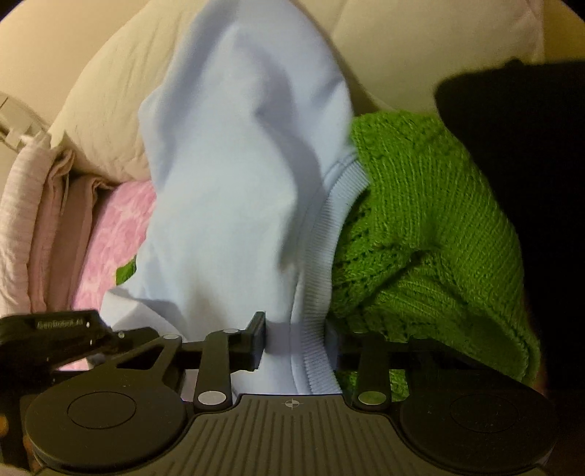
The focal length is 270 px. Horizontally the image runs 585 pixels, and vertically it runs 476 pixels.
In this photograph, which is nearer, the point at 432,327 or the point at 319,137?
the point at 432,327

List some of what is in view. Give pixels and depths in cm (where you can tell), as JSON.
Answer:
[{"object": "green sweater", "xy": [421, 220], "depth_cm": 14.5}, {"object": "black garment", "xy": [523, 154]}]

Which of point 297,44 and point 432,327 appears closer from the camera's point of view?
point 432,327

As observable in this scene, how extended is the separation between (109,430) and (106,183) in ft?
2.628

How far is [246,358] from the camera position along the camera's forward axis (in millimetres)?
91

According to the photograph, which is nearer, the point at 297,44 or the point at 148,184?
the point at 297,44

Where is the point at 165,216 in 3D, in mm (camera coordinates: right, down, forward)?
(-130, -42, 280)

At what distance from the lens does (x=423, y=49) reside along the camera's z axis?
14.6 centimetres

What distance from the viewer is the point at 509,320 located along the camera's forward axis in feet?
0.354

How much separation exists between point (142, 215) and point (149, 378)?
1.637ft

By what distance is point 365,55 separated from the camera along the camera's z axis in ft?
0.549

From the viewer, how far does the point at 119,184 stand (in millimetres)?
629

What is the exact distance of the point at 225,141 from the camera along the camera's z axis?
0.213 meters

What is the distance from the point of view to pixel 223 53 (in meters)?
0.186

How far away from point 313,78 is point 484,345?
0.227 m

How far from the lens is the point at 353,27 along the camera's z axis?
0.497 feet

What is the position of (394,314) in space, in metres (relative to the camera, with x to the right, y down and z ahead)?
(0.070, 0.037, 0.157)

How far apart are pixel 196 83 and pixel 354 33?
15.2 centimetres
